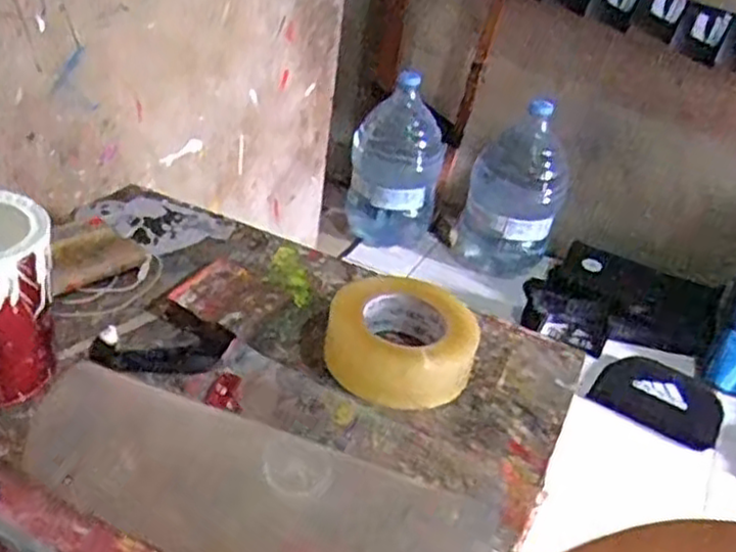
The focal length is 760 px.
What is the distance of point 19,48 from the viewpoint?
69.5cm

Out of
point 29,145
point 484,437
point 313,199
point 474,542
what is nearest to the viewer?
point 474,542

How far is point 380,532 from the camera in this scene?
0.524 m

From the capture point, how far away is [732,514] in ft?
5.001

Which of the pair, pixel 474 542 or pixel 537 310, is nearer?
pixel 474 542

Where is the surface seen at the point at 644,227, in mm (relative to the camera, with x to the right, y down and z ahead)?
(719, -127, 2016)

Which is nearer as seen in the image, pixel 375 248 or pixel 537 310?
pixel 537 310

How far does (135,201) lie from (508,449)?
50.9 centimetres

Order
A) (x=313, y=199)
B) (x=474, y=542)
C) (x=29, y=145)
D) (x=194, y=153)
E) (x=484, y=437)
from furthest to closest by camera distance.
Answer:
(x=313, y=199) > (x=194, y=153) > (x=29, y=145) > (x=484, y=437) > (x=474, y=542)

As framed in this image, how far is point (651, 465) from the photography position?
61.69 inches

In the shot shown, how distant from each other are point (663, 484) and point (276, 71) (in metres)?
1.111

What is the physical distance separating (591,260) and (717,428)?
0.480m

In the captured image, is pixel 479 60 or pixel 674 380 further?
pixel 479 60

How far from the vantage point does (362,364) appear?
64.8 cm

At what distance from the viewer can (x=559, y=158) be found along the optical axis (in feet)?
6.179

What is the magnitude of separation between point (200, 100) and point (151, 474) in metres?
0.599

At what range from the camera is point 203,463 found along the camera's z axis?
0.519 meters

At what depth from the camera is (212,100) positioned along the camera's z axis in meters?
1.008

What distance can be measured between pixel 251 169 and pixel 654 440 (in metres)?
1.004

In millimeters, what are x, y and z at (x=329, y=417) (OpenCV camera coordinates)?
(-32, 117, 622)

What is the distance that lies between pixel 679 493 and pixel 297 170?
995mm

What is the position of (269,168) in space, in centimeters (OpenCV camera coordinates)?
(-15.7, -17.2, 119.8)

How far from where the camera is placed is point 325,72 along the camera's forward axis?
1.267m
